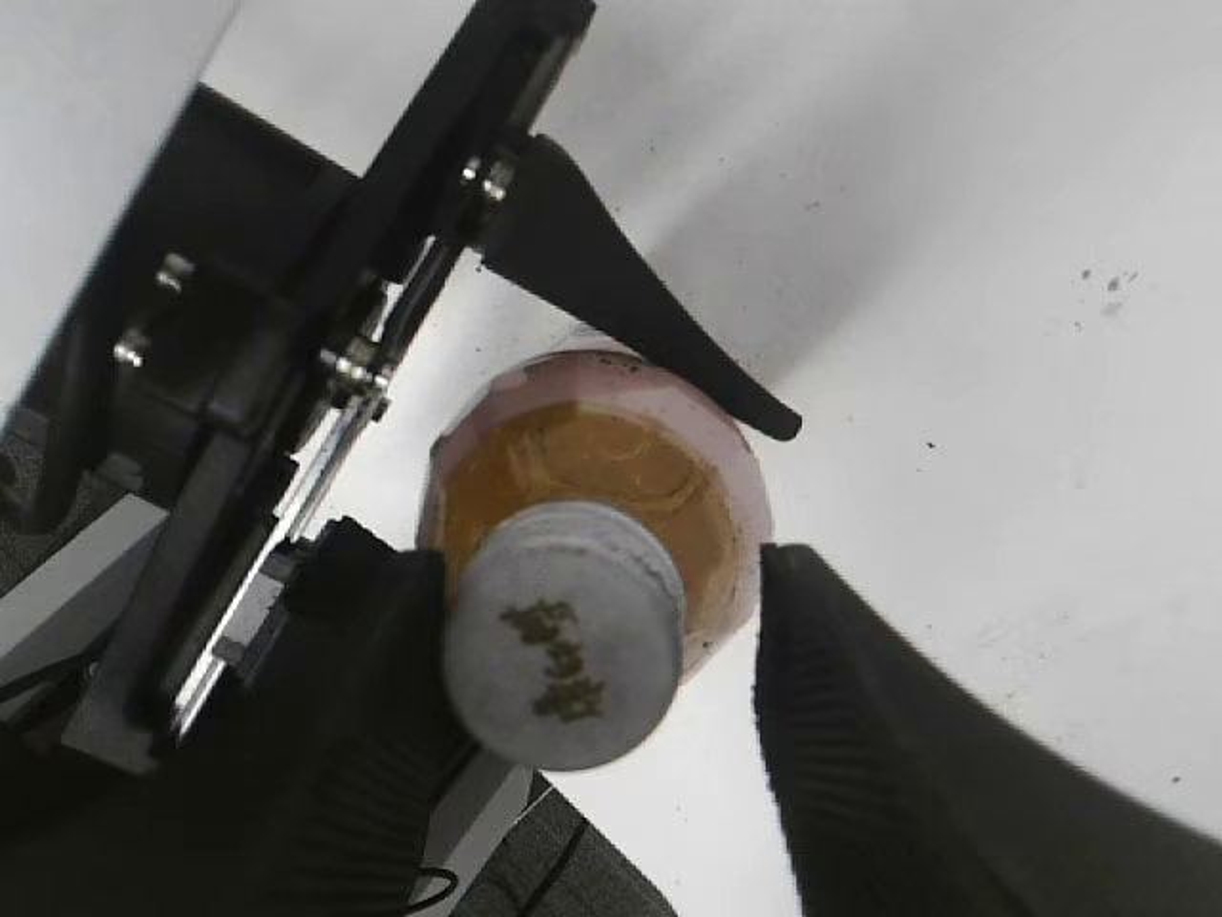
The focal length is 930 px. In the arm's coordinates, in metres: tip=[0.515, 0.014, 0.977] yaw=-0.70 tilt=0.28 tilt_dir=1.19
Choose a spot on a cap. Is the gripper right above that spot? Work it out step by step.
Cap: at (562, 639)
Going straight down, the gripper lands at: (606, 619)
Offset right in the image ≈ -0.004 m
Offset up in the image ≈ 0.003 m
Image right, in the arm's axes = (cos(yaw), sin(yaw)) = (cos(-0.70), sin(-0.70)) = (0.765, -0.644)
Image up, in the arm's axes = (-sin(yaw), cos(yaw)) = (0.644, 0.765)
Move = offset right · image right + offset up · image up = -0.004 · (0.765, -0.644) + 0.003 · (0.644, 0.765) = (-0.001, 0.005) m
Target = tip + move = (0.515, 0.014) + (-0.001, 0.005) = (0.514, 0.019) m
Length of the move = √((-0.001)² + 0.005²) = 0.005 m
Lined up (within 0.02 m)? 0.005 < 0.02, so yes
